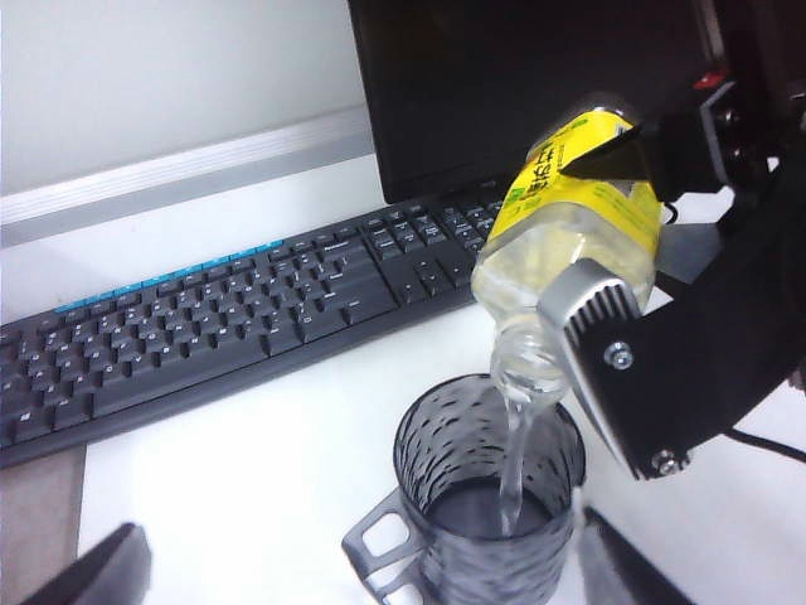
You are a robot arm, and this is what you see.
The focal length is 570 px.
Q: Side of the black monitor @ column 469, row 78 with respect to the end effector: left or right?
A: right
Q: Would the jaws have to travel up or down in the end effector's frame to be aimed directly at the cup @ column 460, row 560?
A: down
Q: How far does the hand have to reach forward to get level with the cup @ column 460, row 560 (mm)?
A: about 82 millimeters
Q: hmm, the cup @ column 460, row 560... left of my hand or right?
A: right
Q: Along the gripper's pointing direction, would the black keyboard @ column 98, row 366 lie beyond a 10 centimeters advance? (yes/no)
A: yes
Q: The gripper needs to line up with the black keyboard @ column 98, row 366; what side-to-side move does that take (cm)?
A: left: 21.0 centimeters
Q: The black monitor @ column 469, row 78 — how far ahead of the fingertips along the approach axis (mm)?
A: about 317 millimeters
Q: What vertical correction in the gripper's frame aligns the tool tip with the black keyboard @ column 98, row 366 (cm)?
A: down: 15.0 centimeters
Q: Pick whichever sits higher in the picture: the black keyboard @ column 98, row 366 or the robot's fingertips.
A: the black keyboard @ column 98, row 366
